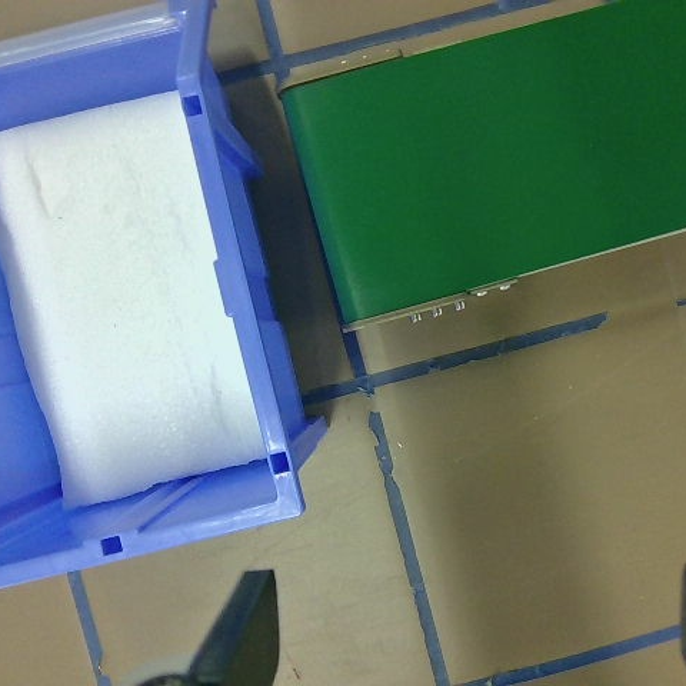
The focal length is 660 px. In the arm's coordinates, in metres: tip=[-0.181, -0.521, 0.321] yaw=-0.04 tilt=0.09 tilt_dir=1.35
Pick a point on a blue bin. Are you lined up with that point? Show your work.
Blue bin: at (20, 536)
Going straight down, the gripper lands at: (432, 416)
Error right in the picture ≈ -0.252 m
Error up in the picture ≈ -0.060 m
Picture right, in the arm's axes = (cos(yaw), sin(yaw)) = (cos(-0.04), sin(-0.04)) = (0.999, -0.040)
Picture up, in the arm's axes = (-sin(yaw), cos(yaw)) = (0.040, 0.999)
Move = error right × picture right + error up × picture up = -0.252 × (0.999, -0.040) + (-0.060) × (0.040, 0.999) = (-0.254, -0.050) m
Target = tip + move = (-0.181, -0.521) + (-0.254, -0.050) = (-0.435, -0.571) m
Distance to move = √((-0.254)² + (-0.050)²) = 0.259 m
Lined up (within 0.02 m)? 0.259 ≥ 0.02, so no
